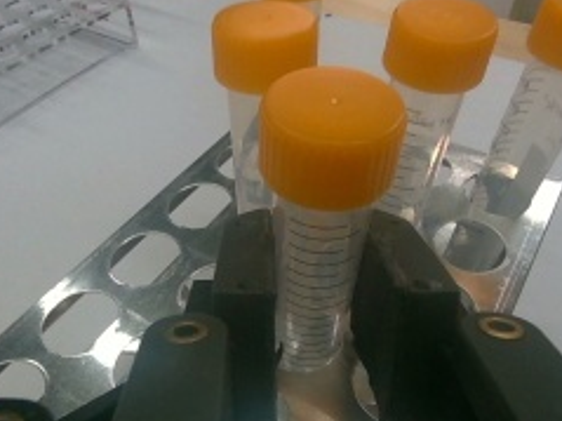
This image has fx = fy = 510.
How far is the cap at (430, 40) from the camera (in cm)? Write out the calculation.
Physical size ≈ 2.0 cm
Endpoints: (388, 30), (489, 55)
Apparent size = √((489 − 388)² + (55 − 30)²) = 104 px
Distance from the camera = focal length × physical size ÷ apparent size = 510 × 2.0 ÷ 104 = 9.8 cm
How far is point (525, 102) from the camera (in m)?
0.121
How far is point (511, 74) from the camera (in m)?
0.322
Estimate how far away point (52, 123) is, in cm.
30.3
